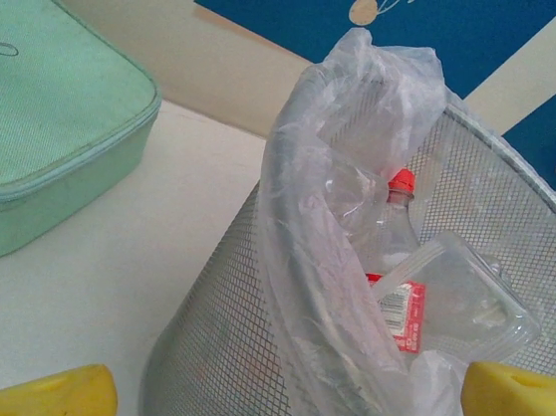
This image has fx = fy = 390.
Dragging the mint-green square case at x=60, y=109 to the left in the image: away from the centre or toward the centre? away from the centre
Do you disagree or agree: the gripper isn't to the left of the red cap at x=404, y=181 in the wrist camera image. disagree
